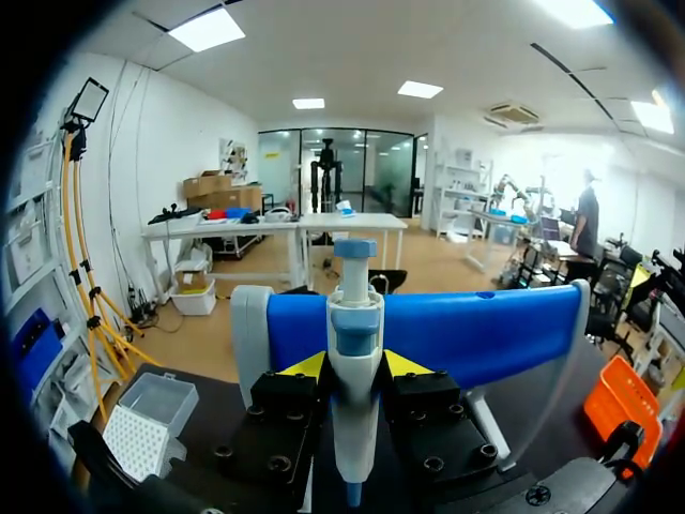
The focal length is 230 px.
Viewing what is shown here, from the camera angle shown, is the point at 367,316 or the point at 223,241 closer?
the point at 367,316

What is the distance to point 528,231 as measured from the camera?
7.011 feet

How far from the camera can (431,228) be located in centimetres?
451.2

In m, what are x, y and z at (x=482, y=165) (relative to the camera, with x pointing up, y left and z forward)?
(2.105, -2.631, 3.777)

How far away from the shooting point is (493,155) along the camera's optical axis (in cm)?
377.8

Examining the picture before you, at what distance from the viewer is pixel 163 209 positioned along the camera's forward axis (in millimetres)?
1501

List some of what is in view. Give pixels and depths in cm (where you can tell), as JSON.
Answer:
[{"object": "pipette", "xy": [355, 320], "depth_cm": 9.7}, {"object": "tip box", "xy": [150, 424]}]

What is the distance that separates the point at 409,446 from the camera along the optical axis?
0.199 feet

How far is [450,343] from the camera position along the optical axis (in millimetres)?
125

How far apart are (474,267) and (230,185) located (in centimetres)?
396.3

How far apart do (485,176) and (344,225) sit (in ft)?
13.065

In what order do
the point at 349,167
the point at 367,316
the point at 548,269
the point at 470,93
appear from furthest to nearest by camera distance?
1. the point at 349,167
2. the point at 470,93
3. the point at 548,269
4. the point at 367,316

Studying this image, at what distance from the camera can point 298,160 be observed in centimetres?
506.2

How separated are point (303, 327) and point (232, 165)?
4600 millimetres

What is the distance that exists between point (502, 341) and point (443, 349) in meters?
0.049

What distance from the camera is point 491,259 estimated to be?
3217mm

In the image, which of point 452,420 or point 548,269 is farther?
point 548,269

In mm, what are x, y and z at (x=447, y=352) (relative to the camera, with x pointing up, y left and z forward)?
(-52, -58, 125)
